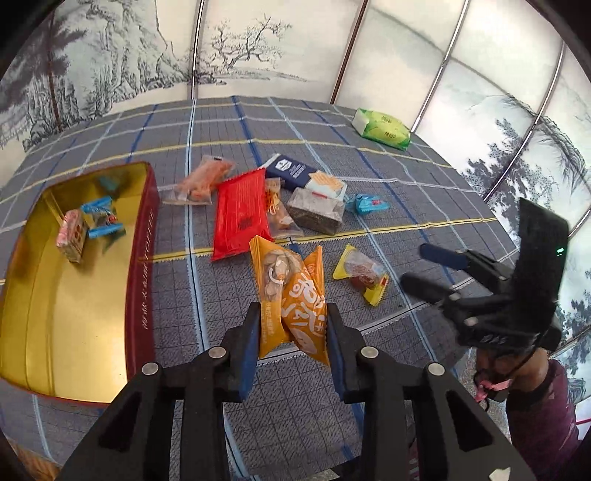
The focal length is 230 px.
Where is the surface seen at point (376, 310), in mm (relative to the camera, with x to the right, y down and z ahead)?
(82, 59, 212)

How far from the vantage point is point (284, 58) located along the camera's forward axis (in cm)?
53.6

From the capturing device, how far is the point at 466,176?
2.666ft

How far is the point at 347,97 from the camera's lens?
0.707 meters

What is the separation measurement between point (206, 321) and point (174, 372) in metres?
0.111

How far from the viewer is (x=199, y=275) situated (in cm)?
19.5

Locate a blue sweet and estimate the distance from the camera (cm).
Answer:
(368,204), 26.5 cm

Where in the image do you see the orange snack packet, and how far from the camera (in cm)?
(292, 296), 10.8 cm

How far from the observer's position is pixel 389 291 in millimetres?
230

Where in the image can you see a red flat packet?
(240,218)

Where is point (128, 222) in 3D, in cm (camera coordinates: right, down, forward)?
(-18.8, -3.3, 20.7)

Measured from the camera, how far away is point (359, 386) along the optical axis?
6.3 cm

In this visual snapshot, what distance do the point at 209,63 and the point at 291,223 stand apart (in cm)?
65.1

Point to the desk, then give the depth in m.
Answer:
(335,138), 0.433 m

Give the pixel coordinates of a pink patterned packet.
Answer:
(70, 235)

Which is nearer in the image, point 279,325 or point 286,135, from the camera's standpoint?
point 279,325

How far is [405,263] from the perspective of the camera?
26.0 centimetres

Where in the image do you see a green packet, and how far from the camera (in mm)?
(382,128), 456 mm

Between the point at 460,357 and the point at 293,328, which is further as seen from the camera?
the point at 460,357

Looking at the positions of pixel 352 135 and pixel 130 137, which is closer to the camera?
pixel 130 137

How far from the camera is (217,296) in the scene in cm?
18.8

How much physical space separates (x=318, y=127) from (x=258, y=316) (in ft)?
1.555

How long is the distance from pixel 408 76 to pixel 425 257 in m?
0.923
